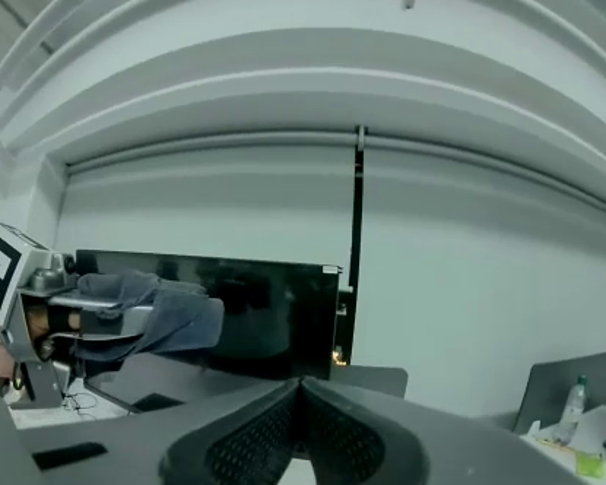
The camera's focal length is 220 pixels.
estimated depth of the monitor @ <263, 308>: 33.9 centimetres.
the monitor @ <263, 308> / the spot at pixel <449, 425> distance: 31.4 centimetres.
camera distance the spot at pixel <397, 158> minus the spot at pixel <406, 341>: 13.0 centimetres.
